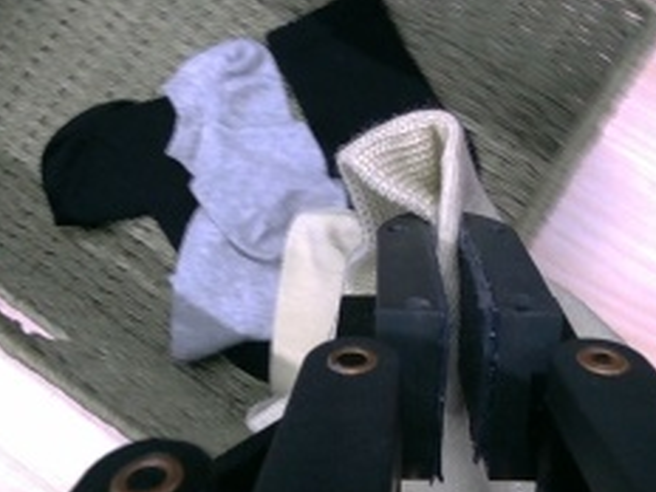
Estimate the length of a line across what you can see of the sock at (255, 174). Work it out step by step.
Actual size ≈ 17.4 cm
Opposite edges: (251, 40), (260, 337)
Size in pixels = √((260 - 251)² + (337 - 40)²) = 297 px
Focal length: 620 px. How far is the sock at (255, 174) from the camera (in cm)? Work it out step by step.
Distance from the camera = focal length × actual size / size in pixels = 620 × 17.4 / 297 = 36.3 cm
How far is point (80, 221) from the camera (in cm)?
35.9
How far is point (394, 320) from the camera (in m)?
0.08
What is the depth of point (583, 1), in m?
0.27
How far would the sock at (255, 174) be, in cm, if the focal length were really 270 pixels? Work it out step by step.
Distance from the camera = focal length × actual size / size in pixels = 270 × 17.4 / 297 = 15.8 cm
